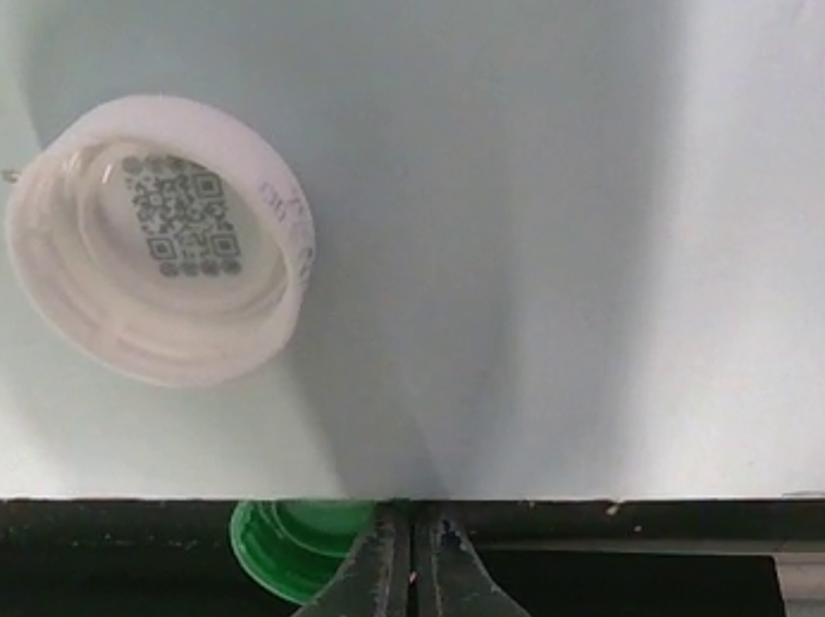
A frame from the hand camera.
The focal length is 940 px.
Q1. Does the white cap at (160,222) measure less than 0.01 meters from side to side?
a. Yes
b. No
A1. b. No

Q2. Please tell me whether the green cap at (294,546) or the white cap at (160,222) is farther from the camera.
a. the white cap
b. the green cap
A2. b. the green cap

